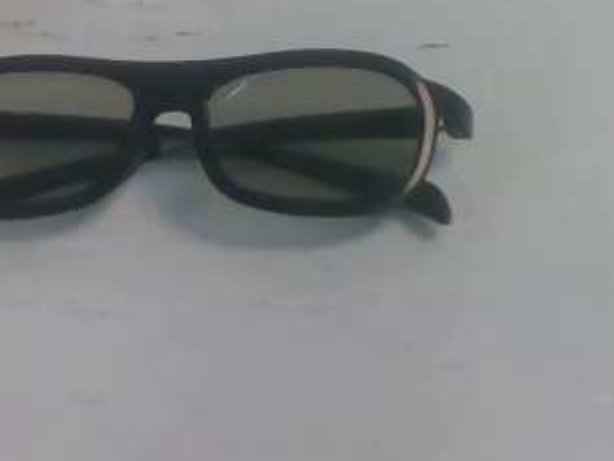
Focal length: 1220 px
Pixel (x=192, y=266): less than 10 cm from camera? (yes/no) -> No.
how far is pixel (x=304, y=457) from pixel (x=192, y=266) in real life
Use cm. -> 6.7
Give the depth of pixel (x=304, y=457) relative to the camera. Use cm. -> 27.1
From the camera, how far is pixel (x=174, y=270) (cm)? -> 31.6
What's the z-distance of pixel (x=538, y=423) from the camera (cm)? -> 26.9
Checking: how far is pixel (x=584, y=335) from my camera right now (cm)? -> 28.5
